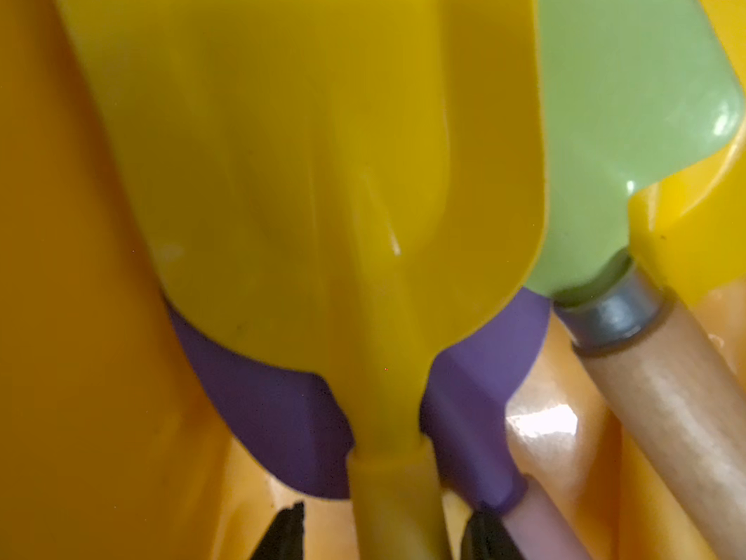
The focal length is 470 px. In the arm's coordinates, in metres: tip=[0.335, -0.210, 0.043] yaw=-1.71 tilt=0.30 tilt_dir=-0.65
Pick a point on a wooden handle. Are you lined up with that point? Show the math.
Wooden handle: pixel (667, 383)
Going straight down, the gripper lands at: (386, 525)
Error right in the picture ≈ 0.048 m
Error up in the picture ≈ 0.032 m
Picture right, in the arm's axes = (cos(yaw), sin(yaw)) = (cos(-1.71), sin(-1.71)) = (-0.139, -0.990)
Picture up, in the arm's axes = (-sin(yaw), cos(yaw)) = (0.990, -0.139)
Move = error right * picture right + error up * picture up = 0.048 * (-0.139, -0.990) + 0.032 * (0.990, -0.139) = (0.025, -0.052) m
New position = tip + move = (0.335, -0.210) + (0.025, -0.052) = (0.360, -0.262) m
Distance to move = sqrt(0.025^2 + (-0.052)^2) = 0.058 m
Lined up (within 0.02 m)? 0.058 >= 0.02, so no
